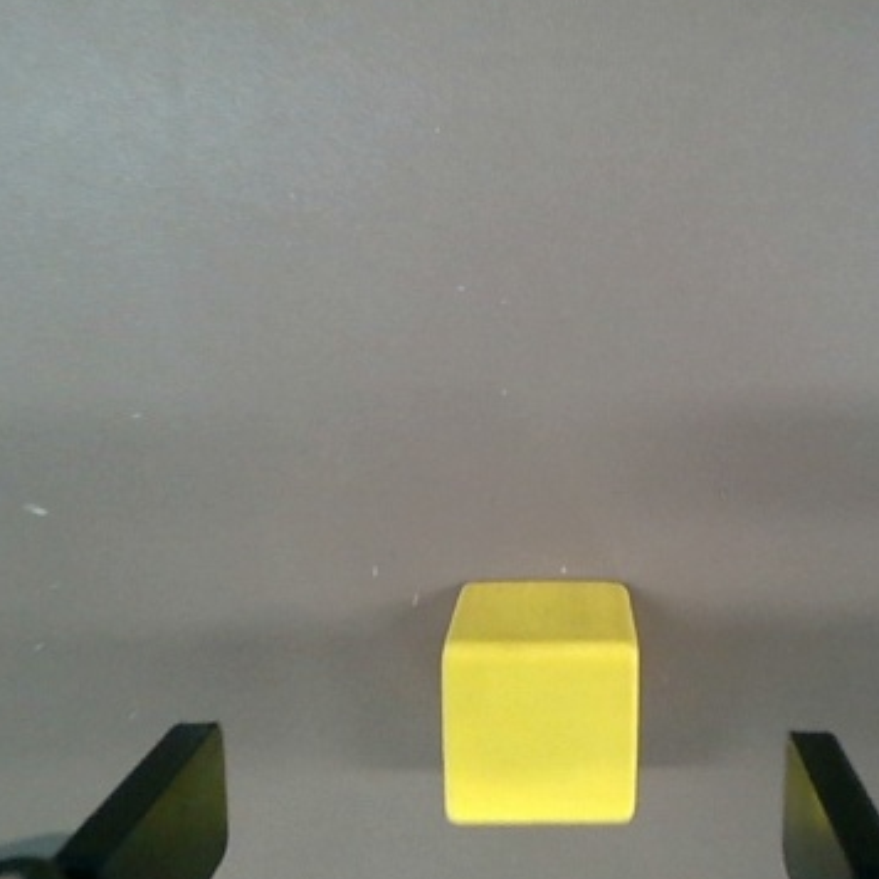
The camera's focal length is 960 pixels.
Tell me the distance between the camera and the small bright yellow cube block at <539, 704>.
A) 5 cm
B) 11 cm
C) 24 cm
D) 2 cm
Answer:
C) 24 cm
What width must the gripper clear to close on the small bright yellow cube block at <539, 704>?
A) 5 cm
B) 17 cm
C) 9 cm
D) 3 cm
Answer:
A) 5 cm
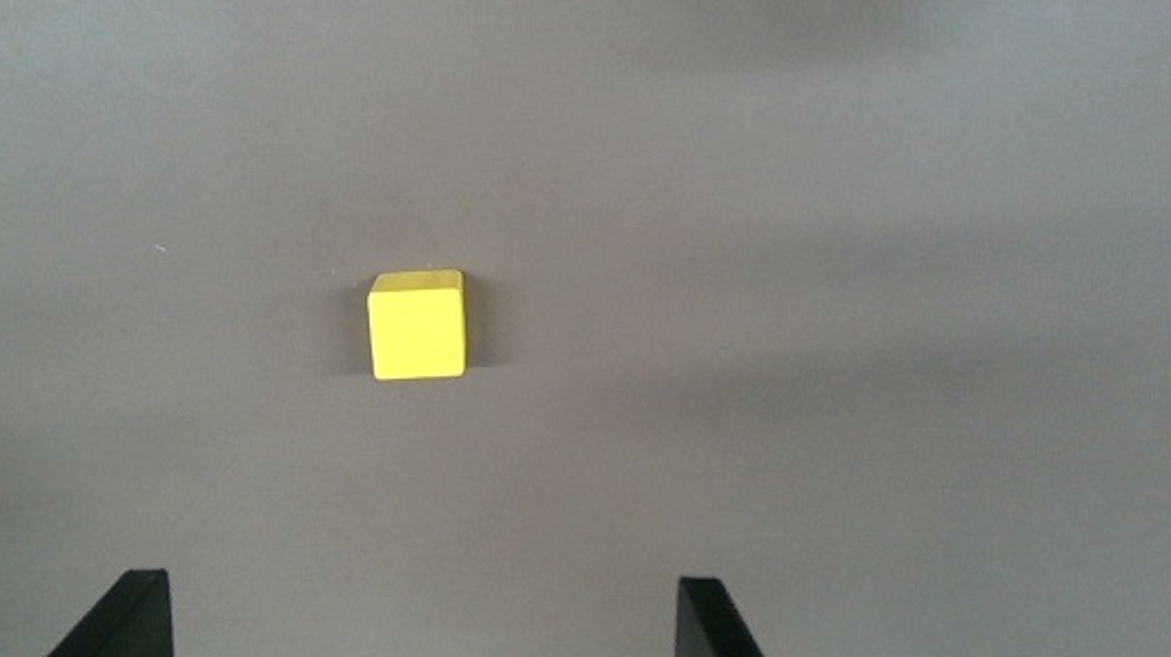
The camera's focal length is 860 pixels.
Tell me the distance between the camera and the yellow block at <415, 324>.
A) 46 cm
B) 68 cm
C) 100 cm
Answer:
A) 46 cm
What width must the gripper clear to close on the yellow block at <415, 324>?
A) 5 cm
B) 1 cm
C) 10 cm
D) 3 cm
Answer:
A) 5 cm
